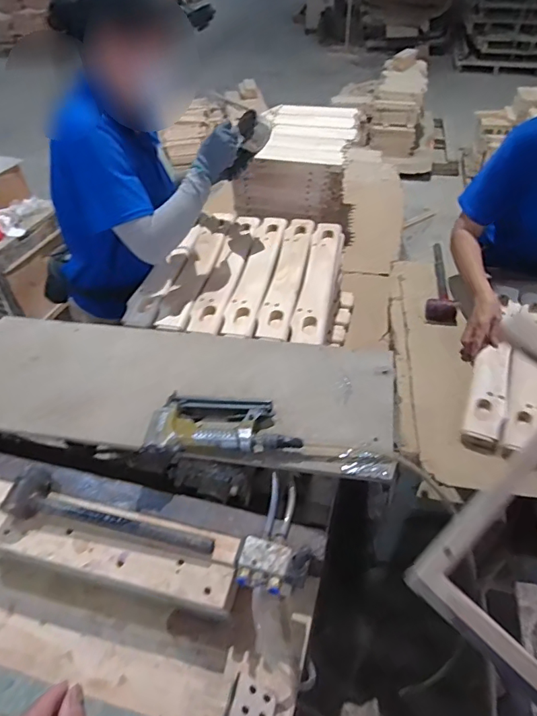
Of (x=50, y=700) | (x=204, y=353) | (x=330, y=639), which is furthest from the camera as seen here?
(x=330, y=639)

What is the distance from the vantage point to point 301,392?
0.853 meters

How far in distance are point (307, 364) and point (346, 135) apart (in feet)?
3.073

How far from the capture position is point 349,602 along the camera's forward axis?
137.7cm

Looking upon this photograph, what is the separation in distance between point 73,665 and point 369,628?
3.106ft

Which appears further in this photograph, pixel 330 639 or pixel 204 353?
pixel 330 639

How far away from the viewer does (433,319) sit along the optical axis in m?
1.171

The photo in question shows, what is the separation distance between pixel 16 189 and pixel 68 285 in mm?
1229

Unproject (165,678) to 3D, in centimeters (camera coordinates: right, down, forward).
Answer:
(-14.4, 44.8, 66.1)

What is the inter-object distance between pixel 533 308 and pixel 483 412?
1.263ft

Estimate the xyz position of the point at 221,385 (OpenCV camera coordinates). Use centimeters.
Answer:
(-8.6, 5.0, 86.4)

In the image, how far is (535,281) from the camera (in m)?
1.239

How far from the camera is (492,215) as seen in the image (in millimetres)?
1221

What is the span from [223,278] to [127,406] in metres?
0.435

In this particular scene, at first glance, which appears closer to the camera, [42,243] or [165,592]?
[165,592]

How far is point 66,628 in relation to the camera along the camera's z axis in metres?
0.716

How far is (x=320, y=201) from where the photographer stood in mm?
1475

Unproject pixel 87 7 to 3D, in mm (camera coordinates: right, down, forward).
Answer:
(-350, -678, 931)

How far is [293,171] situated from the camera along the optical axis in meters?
1.430

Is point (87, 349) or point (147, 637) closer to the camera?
point (147, 637)

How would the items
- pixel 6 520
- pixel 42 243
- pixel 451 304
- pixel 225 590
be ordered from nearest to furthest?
pixel 225 590 < pixel 6 520 < pixel 451 304 < pixel 42 243

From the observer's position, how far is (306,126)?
1562 mm

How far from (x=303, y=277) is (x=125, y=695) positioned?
860mm
